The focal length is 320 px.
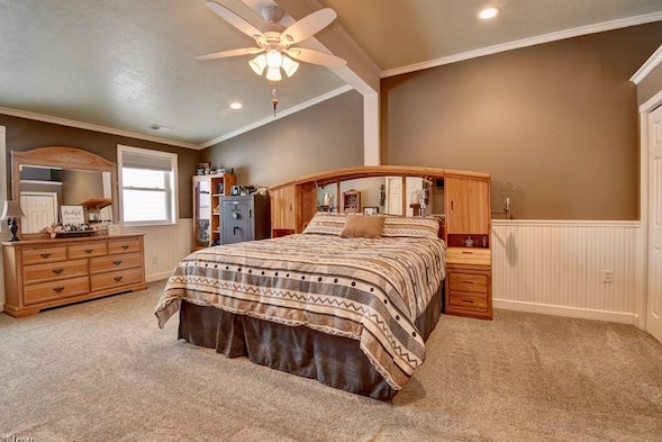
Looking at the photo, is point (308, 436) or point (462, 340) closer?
point (308, 436)

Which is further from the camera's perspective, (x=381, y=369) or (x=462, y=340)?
(x=462, y=340)

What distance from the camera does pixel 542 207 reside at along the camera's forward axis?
11.7ft

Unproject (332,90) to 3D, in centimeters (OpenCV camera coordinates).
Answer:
(2, -191, 468)

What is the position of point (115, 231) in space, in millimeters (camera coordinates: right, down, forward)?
(-3188, 146, 4766)

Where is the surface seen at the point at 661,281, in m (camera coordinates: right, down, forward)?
(2.79, 0.51, 2.74)

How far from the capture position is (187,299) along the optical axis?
2711 millimetres

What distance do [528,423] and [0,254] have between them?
540cm

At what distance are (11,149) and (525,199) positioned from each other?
20.1 ft

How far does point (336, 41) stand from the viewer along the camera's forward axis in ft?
10.7

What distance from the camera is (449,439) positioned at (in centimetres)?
163

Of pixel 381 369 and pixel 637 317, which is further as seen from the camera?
pixel 637 317

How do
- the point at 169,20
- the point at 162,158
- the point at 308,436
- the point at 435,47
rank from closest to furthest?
the point at 308,436, the point at 169,20, the point at 435,47, the point at 162,158

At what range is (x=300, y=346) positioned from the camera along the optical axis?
2.25 m

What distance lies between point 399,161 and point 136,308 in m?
3.77

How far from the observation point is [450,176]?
12.4 ft

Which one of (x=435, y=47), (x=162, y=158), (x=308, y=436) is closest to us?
(x=308, y=436)

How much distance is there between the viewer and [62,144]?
4.39 meters

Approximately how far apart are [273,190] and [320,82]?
1.74 meters

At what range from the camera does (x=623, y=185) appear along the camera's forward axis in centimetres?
322

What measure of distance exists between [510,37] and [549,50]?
0.44 meters

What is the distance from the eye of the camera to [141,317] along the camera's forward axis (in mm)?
3531

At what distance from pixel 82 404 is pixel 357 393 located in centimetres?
166
